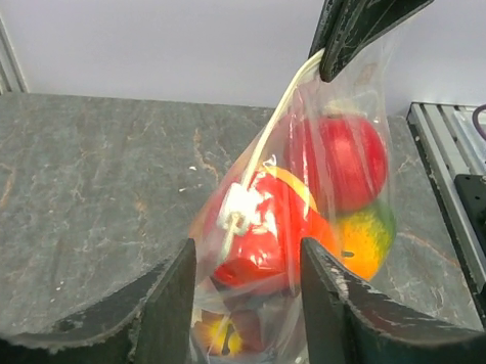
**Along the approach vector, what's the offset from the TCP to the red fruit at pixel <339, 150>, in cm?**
8.5cm.

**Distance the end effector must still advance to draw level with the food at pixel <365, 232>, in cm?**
Approximately 6.5cm.

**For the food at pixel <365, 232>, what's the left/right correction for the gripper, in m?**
0.076m to the right, roughly.

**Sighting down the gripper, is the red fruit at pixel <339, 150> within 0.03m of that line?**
no

